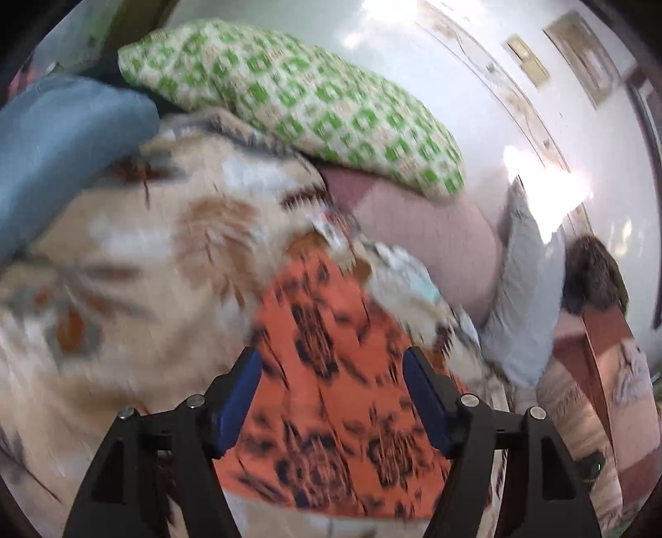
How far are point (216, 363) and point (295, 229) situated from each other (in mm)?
235

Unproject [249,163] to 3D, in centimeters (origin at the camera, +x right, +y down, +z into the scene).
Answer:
(-13.3, -19.8, 37.1)

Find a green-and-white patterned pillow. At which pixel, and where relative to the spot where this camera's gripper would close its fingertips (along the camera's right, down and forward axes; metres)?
(298, 103), offset (-0.047, -0.304, 0.177)

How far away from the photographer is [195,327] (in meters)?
0.221

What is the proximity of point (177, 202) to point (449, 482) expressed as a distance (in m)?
0.352

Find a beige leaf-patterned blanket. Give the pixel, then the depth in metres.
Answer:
[136, 256], 0.210 metres

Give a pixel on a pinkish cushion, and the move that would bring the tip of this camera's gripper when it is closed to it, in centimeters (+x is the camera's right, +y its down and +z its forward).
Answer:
(434, 231), offset (22.5, -14.6, 37.4)

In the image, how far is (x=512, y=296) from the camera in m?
0.505

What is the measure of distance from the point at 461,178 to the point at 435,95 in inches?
14.65

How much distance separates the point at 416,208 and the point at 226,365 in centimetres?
44.4

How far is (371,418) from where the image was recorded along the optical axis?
0.814ft

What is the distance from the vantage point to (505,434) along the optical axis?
0.189 feet

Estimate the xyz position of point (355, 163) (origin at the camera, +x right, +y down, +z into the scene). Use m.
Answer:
(0.043, -0.203, 0.392)

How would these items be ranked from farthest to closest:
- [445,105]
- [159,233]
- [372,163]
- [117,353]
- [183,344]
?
[445,105]
[372,163]
[159,233]
[183,344]
[117,353]

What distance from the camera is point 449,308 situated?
57.2 cm

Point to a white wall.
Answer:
(413, 62)

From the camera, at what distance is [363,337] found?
291mm

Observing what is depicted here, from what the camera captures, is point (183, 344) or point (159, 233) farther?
point (159, 233)

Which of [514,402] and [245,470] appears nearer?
[245,470]

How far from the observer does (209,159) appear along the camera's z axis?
1.077 feet

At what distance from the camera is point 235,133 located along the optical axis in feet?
1.138
